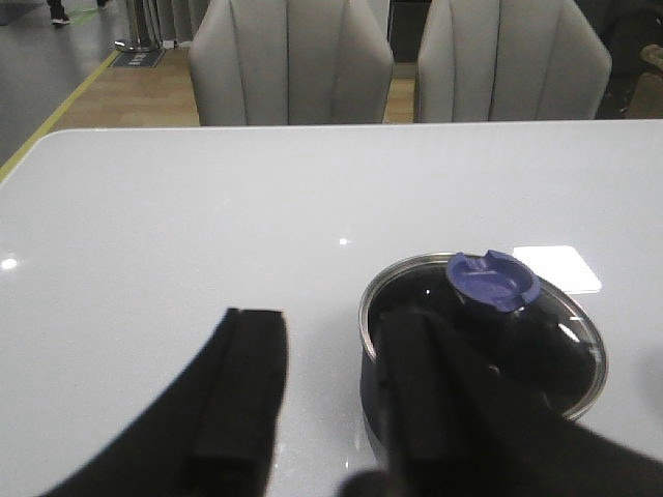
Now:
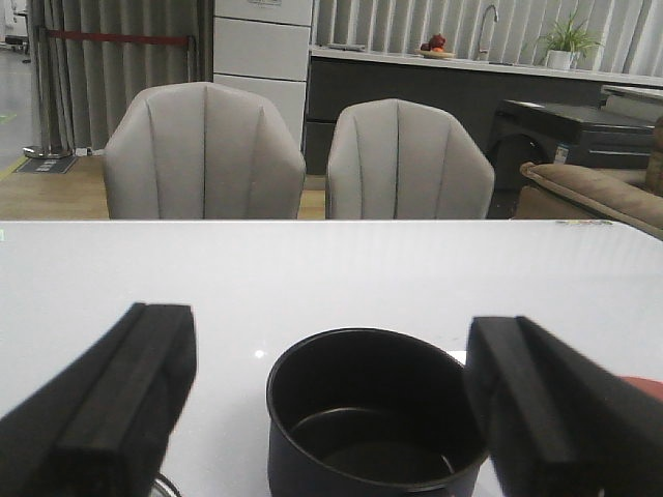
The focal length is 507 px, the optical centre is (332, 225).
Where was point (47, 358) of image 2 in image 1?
[153, 268]
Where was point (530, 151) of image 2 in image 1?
[655, 30]
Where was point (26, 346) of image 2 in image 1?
[134, 256]
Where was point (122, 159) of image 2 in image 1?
[207, 58]
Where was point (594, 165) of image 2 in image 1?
out of view
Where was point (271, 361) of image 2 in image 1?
[360, 279]
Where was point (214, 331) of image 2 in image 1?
[304, 246]
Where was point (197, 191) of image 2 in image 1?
[281, 89]
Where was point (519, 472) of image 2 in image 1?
on the gripper
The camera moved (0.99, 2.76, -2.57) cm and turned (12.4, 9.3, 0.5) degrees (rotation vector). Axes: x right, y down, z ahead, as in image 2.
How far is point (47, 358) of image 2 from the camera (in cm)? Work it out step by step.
Same point in image 1: (153, 268)
Lens distortion: small
Without the rotation = (153, 268) rotated by (-12.4, -9.3, -0.5) degrees = (44, 393)
Parallax in y = 393 − 358 = 35 px
Pixels from centre = 393 − 225 = 168 px
Depth = (focal length × move down − pixels from centre × move ahead) / parallax = (507 × 2.76 − 168 × (-2.57)) / 35 = (1399.32 − (-431.76)) / 35 = 1831.08 / 35 = 52.3 cm
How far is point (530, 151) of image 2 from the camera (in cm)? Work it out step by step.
Same point in image 1: (655, 30)
Lens distortion: small
Without the rotation = (655, 30) rotated by (-12.4, -9.3, -0.5) degrees = (535, 156)
Parallax in x = 535 − 530 = 5 px, too small to triangulate
Estimated depth ≈ 216.4 cm
